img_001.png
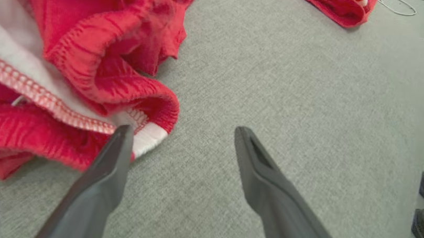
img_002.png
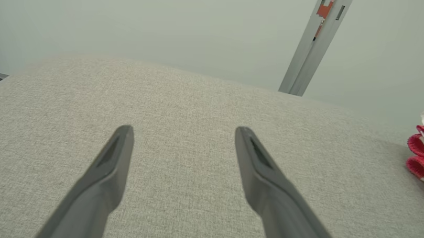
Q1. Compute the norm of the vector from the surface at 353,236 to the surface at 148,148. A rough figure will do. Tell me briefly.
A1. The distance is about 8 in.

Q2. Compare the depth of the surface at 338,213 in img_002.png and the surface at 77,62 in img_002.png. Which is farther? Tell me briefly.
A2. I'd go with the surface at 77,62 in img_002.png.

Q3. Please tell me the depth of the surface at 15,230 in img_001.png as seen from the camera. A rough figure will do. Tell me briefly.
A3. The depth is 4 in.

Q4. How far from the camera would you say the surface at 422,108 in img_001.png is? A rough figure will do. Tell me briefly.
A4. Somewhere near 11 in.

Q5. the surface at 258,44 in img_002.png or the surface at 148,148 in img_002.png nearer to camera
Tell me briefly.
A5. That would be the surface at 148,148 in img_002.png.

